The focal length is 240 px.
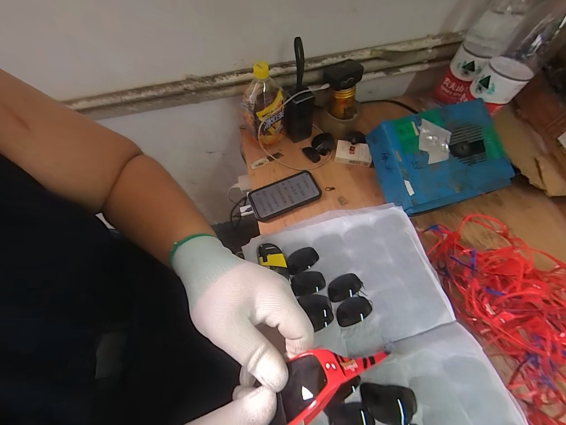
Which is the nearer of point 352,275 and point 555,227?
point 352,275

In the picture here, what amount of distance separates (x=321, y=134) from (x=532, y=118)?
49.0cm

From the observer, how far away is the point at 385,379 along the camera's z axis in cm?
31.6

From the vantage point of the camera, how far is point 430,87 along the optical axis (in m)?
0.71

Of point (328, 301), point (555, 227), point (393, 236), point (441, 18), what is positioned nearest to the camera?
point (328, 301)

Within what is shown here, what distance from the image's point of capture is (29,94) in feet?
0.68

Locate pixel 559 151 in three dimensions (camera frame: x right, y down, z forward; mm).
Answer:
(610, -135, 525)

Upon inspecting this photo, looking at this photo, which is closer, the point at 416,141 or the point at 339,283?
the point at 339,283

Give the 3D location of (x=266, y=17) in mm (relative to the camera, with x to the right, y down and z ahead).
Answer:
(-38, -445, 544)

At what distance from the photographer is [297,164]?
0.62m

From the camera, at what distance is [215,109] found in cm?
60.2

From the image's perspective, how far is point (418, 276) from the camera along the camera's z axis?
1.205 ft

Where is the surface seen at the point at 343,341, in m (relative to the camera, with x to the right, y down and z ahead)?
(0.087, 0.187, 0.343)

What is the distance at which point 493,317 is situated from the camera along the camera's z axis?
0.34m

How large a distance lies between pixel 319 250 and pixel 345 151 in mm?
320

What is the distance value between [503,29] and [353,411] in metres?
0.78

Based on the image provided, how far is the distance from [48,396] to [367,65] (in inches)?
29.83

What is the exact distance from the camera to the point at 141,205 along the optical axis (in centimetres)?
26.9

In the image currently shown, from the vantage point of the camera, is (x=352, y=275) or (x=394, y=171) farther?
(x=394, y=171)

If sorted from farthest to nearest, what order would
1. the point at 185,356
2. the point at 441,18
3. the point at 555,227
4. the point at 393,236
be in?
the point at 441,18
the point at 555,227
the point at 393,236
the point at 185,356

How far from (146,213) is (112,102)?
41.7 centimetres

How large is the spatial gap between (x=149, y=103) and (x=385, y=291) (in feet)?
2.04

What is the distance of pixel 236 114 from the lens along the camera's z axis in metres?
0.63
